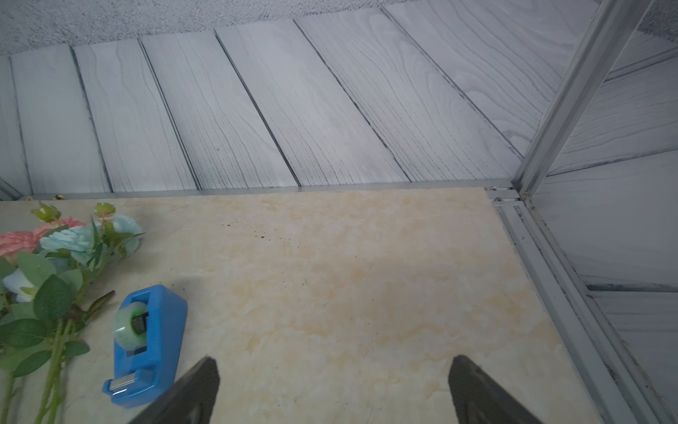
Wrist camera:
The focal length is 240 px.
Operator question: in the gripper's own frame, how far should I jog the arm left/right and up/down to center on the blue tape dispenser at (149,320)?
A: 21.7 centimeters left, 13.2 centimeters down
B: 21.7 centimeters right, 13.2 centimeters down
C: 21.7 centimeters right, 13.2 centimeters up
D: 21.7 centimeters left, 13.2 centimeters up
A
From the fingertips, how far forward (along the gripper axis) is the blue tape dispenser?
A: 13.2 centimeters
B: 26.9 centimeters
A
